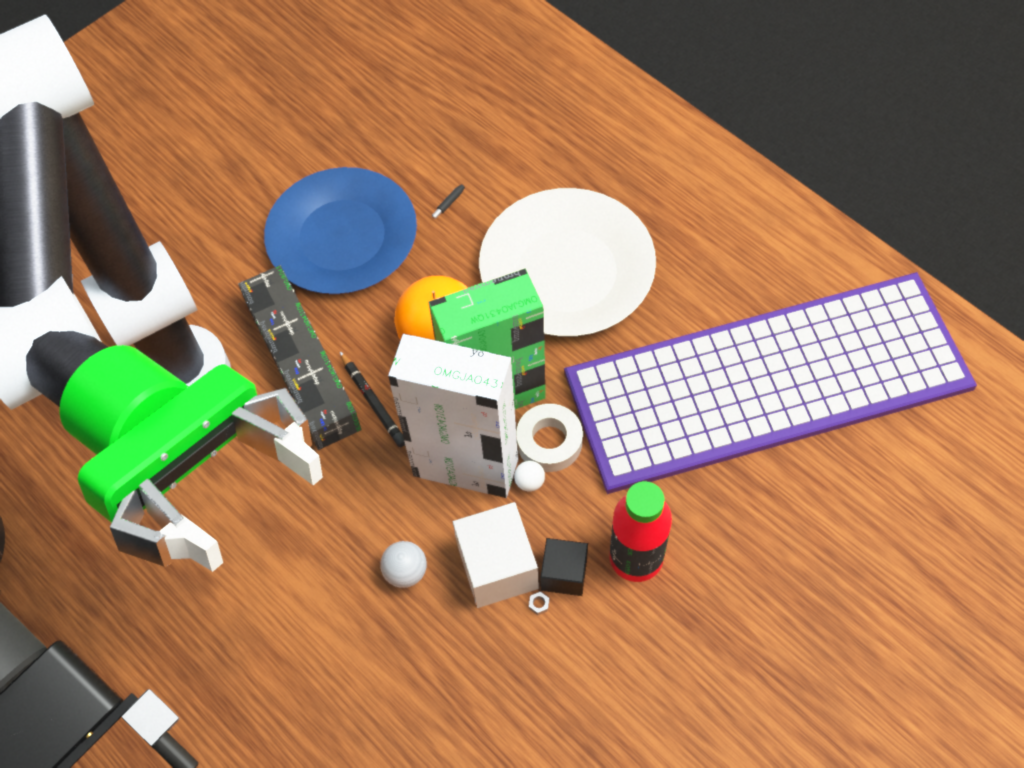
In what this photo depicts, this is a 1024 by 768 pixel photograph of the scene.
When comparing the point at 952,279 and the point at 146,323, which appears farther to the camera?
the point at 952,279

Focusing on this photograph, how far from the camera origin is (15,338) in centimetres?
83.1

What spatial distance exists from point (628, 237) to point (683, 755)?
0.501 metres

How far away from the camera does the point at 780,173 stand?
4.272 ft

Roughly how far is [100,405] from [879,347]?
2.361ft

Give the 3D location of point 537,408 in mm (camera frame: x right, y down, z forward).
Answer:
(23, 23, 1163)

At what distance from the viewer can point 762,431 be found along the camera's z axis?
1.147 meters

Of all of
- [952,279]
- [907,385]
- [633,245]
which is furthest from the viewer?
[952,279]

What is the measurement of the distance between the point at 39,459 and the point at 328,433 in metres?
0.274

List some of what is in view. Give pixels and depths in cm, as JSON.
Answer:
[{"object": "box", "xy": [300, 357], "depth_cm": 117.4}]

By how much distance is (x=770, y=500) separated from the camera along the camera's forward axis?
113.3 centimetres

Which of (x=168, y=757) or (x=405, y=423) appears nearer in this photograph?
(x=168, y=757)

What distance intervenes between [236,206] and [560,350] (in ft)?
1.230

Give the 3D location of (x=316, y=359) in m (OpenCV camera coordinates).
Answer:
(-0.181, -0.023, 1.172)

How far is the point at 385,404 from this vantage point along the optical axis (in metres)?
1.192

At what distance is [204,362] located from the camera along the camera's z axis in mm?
1179

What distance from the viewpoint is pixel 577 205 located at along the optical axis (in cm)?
127.3

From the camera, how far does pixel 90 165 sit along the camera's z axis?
92.9 cm
